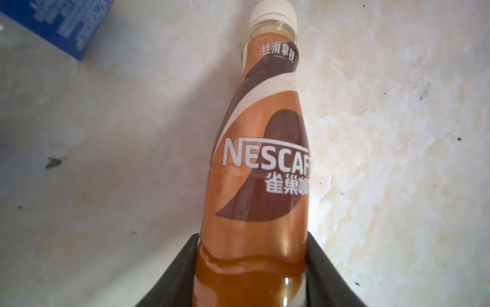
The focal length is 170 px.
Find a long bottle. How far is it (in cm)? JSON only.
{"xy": [252, 245], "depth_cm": 6.7}
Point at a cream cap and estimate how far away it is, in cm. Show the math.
Position in the image: (271, 10)
Edges: (251, 14), (296, 16)
Apparent span = sqrt((296 - 251)^2 + (16 - 14)^2) = 45 px
True span ≈ 2.9 cm
Distance = focal length * true span / apparent span = 170 * 2.9 / 45 = 11.0 cm
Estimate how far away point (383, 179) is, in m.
0.168
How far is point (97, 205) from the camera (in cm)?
10.5
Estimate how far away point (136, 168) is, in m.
0.111
